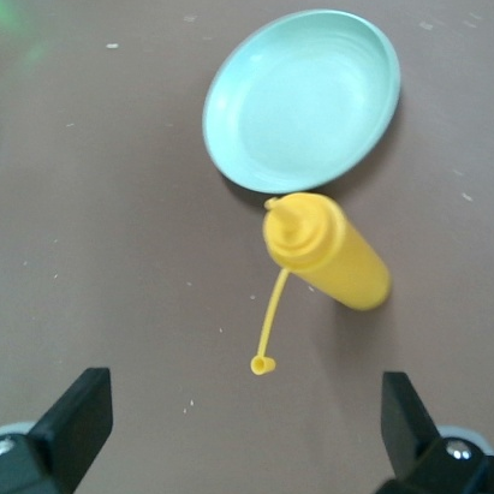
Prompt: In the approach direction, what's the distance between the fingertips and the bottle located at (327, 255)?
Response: Roughly 9.7 cm

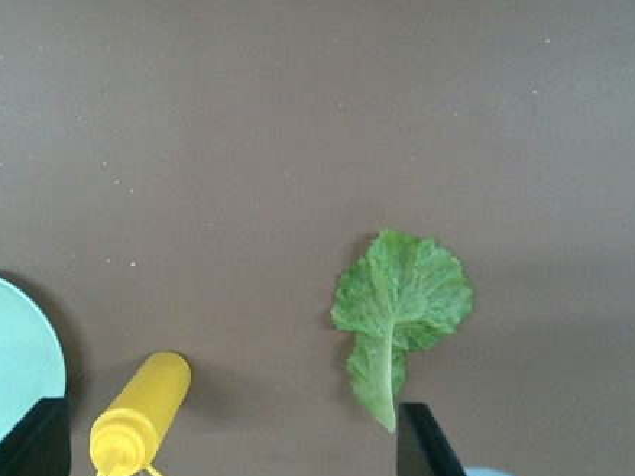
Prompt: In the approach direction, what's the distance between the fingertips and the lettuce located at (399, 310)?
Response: Roughly 32.3 cm

